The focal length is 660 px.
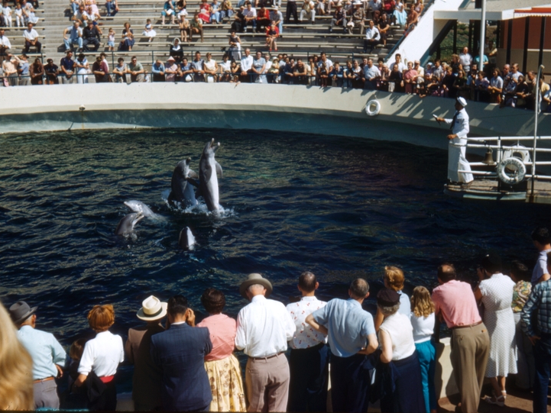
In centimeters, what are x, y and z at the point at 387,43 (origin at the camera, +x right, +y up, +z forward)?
(441, 639, 2588)

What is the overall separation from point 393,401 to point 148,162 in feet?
52.9

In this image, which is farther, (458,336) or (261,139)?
(261,139)

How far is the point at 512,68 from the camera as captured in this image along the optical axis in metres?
20.1

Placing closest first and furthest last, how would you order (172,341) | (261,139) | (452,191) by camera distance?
1. (172,341)
2. (452,191)
3. (261,139)

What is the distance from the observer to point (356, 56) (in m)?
25.8

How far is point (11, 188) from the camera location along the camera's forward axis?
1858 centimetres

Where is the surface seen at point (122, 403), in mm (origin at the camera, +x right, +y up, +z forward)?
(-1464, -1889, 6346)

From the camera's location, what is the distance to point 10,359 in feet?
11.4

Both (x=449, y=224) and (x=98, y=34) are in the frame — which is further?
(x=98, y=34)

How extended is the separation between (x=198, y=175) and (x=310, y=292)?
11229 millimetres

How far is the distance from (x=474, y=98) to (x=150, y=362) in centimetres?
1725

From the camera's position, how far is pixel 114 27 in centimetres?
3027

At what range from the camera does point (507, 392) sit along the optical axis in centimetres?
723

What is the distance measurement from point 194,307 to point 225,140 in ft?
44.4

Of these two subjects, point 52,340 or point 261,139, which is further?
point 261,139

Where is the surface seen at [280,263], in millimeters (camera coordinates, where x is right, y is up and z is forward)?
(108, -1155, 13305)

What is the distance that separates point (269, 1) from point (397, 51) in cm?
765

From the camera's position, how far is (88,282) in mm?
12482

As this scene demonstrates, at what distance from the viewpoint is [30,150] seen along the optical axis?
901 inches

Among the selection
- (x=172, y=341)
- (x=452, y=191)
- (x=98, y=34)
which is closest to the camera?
(x=172, y=341)

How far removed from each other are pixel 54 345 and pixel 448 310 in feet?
12.4

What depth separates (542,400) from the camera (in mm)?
6396
